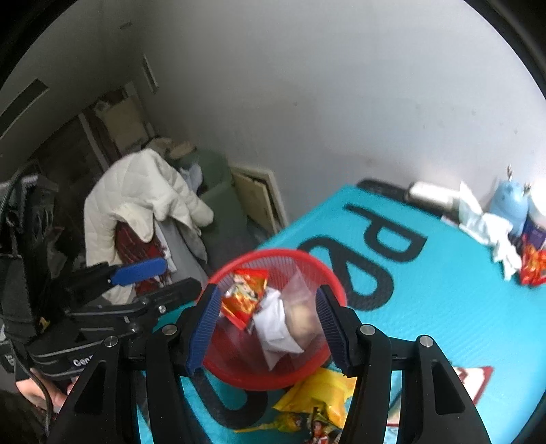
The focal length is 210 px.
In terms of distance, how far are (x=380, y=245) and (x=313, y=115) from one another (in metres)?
0.40

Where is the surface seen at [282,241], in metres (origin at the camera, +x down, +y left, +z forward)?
(0.015, -0.023, 0.368)

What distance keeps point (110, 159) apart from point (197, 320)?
138.86 inches

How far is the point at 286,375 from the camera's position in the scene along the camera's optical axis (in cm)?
15.8

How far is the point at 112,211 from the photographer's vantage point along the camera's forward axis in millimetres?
566

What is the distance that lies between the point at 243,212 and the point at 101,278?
1.07m

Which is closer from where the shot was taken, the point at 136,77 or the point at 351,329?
the point at 351,329

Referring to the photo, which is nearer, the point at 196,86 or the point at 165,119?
the point at 196,86

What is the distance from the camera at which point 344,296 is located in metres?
0.20

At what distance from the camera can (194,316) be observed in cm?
8.6

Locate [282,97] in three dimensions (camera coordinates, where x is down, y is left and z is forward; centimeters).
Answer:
(-40.7, -4.1, 53.2)

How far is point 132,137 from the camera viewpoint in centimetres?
219.0

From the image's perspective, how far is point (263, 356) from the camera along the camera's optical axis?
225mm

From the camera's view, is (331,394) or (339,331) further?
(331,394)

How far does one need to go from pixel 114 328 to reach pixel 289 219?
92.5 centimetres

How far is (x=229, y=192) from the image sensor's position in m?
1.05

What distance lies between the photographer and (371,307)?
0.766 ft

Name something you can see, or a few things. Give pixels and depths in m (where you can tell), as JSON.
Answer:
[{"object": "white coat", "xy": [140, 202], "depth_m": 0.568}, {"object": "white packet", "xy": [274, 328], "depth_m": 0.208}, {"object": "red mesh basket", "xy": [309, 257]}, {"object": "bun", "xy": [302, 311], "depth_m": 0.218}]
